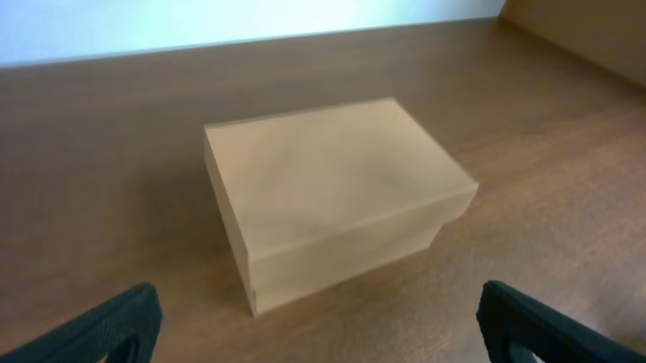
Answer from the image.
Query: Estimate how far from the lens the surface at column 279, row 202 is. In millimetres, please. Just the number.
Result: 234
Query: Nearer to camera: the surface at column 524, row 148, or the surface at column 295, row 200?
Result: surface at column 295, row 200
Query: Which sits in front relative to the camera, the surface at column 81, row 220 or the surface at column 157, row 98?
Result: surface at column 81, row 220
